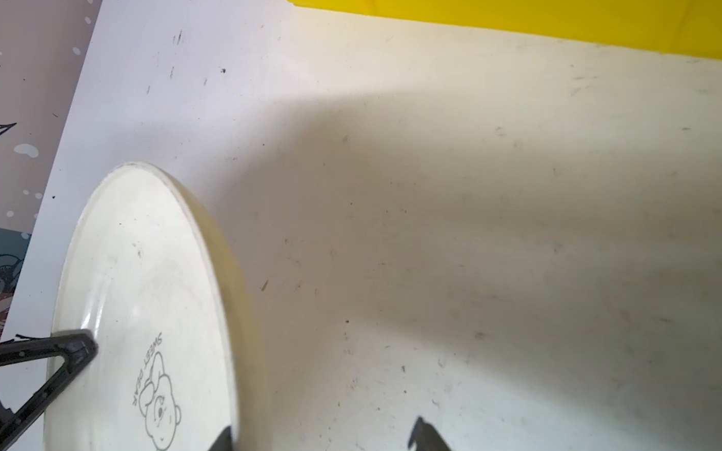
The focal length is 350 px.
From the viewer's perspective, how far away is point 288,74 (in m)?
0.265

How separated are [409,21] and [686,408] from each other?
220 mm

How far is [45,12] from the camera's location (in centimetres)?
47.4

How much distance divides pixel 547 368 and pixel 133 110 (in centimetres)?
43.4

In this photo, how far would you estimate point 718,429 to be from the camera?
12.8cm

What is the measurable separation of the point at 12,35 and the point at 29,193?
20.3 cm

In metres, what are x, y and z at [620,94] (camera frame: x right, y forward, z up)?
(0.113, 0.166, 0.053)

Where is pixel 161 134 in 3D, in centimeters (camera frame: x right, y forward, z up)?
(-19.9, 33.1, 8.4)

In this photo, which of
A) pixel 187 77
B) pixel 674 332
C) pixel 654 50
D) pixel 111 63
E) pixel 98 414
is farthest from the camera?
pixel 111 63

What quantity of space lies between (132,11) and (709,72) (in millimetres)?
543

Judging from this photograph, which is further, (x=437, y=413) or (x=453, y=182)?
(x=453, y=182)

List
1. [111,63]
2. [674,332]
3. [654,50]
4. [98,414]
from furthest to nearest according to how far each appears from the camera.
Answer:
[111,63] > [98,414] > [654,50] > [674,332]

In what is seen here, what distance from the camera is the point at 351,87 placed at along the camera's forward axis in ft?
0.769

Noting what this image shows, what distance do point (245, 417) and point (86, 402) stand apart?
184mm

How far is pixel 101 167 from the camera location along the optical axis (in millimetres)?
377

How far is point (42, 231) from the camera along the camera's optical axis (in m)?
0.416

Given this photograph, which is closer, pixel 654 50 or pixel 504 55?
pixel 654 50

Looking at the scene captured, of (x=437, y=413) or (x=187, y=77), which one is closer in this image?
(x=437, y=413)

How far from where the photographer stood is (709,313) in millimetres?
136

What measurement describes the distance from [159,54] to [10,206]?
34.1 centimetres

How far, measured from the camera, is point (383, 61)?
227 mm

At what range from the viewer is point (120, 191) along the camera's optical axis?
0.173m

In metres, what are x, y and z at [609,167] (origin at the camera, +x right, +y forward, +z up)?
(0.106, 0.161, 0.023)
